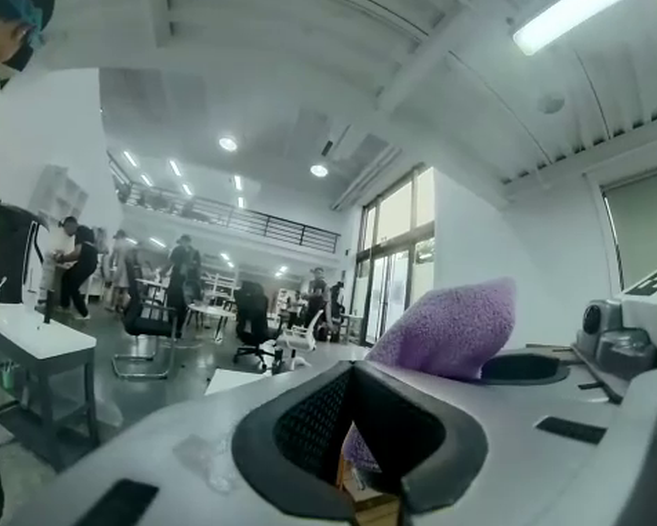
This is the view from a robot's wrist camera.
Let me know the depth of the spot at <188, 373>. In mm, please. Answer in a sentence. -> In this image, the depth of the spot at <188, 373> is roughly 1724 mm.
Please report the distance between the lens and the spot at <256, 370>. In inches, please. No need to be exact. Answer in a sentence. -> Looking through the camera, the spot at <256, 370> is about 91 in away.
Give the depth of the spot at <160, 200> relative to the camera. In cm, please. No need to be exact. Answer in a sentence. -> The spot at <160, 200> appears at a camera distance of 499 cm.
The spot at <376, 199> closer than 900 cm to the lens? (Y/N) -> Y
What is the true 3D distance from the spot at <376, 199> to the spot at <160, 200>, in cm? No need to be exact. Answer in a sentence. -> The 3D distance between the spot at <376, 199> and the spot at <160, 200> comes to 618 cm.
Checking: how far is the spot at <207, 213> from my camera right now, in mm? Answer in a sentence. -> The spot at <207, 213> sits 5584 mm from the camera.
